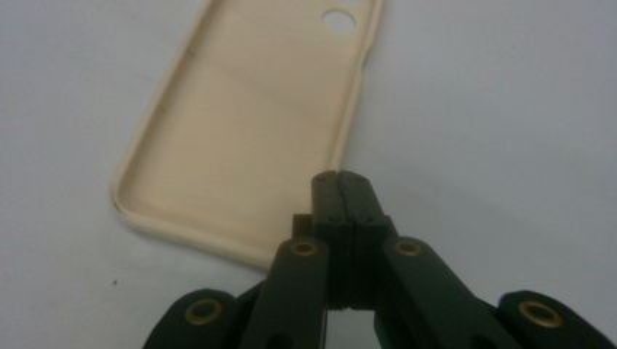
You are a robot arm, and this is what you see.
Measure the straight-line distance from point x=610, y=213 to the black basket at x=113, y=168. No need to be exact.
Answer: not in the image
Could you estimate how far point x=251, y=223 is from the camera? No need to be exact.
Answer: approx. 12 centimetres
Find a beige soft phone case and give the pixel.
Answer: x=248, y=124
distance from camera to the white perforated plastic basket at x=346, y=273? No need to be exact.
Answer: not in this picture
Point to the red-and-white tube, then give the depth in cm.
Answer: not visible
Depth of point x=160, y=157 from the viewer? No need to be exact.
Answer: approx. 13 centimetres
